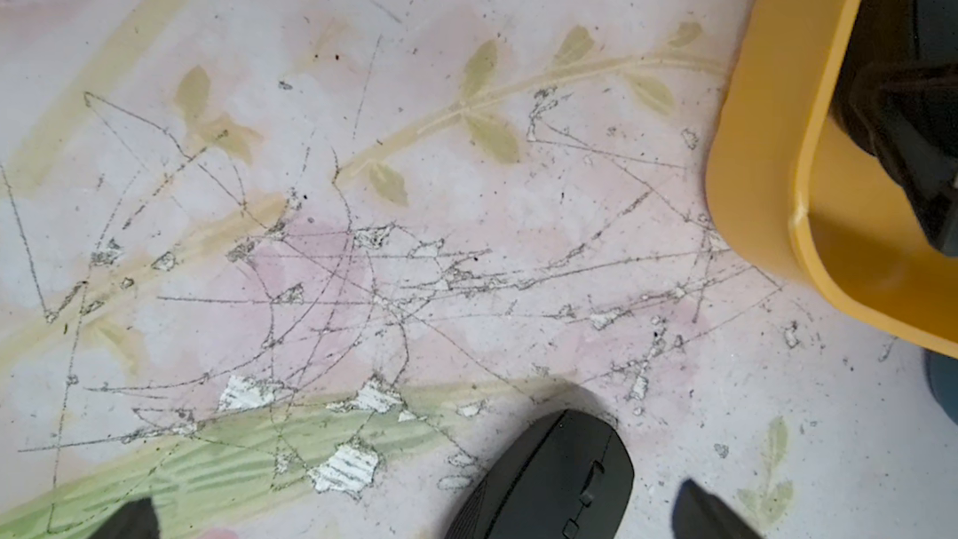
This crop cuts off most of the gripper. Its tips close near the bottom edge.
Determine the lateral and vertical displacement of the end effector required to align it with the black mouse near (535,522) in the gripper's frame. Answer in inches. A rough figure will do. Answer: You'd move 2 in to the right and 5 in down.
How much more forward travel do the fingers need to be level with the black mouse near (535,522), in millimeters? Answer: Something like 96 mm.
